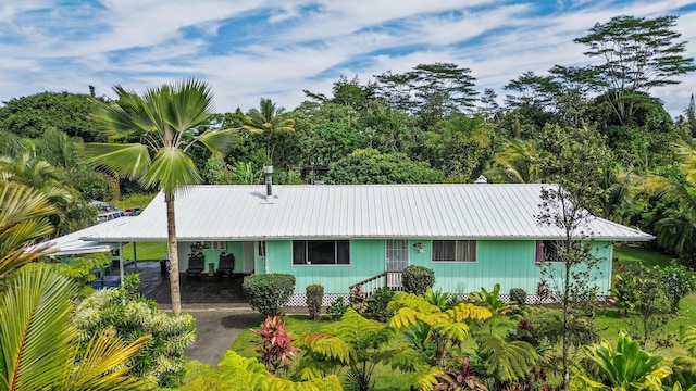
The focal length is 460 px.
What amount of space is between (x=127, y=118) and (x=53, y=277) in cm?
901

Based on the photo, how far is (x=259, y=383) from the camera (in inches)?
265

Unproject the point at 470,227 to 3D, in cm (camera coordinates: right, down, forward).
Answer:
(430, 113, 1605)

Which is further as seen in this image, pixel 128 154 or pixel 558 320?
pixel 128 154

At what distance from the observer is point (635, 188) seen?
23.7 metres

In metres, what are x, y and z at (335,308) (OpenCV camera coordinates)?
(-0.41, 3.70, 14.86)

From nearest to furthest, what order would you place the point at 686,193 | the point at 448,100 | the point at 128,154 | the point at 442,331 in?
the point at 442,331 → the point at 128,154 → the point at 686,193 → the point at 448,100

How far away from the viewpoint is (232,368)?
23.1 ft

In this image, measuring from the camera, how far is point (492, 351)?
7.71 meters

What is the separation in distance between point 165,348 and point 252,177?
26549 mm

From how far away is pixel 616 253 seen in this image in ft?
80.3

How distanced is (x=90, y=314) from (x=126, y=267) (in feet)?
47.9

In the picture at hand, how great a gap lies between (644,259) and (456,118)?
22.5m

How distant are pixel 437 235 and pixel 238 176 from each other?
22027mm

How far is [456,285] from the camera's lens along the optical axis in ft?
53.4

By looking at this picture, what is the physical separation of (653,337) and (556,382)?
4379mm

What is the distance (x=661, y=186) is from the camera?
2034 centimetres

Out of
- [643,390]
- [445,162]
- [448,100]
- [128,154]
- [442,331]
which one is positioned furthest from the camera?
[448,100]

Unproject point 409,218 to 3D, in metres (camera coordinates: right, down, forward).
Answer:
(2.26, 0.86, 16.81)

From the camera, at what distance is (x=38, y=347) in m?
3.85

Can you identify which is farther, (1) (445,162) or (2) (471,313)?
(1) (445,162)

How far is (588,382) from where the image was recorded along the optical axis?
6.25m

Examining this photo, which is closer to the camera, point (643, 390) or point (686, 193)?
point (643, 390)
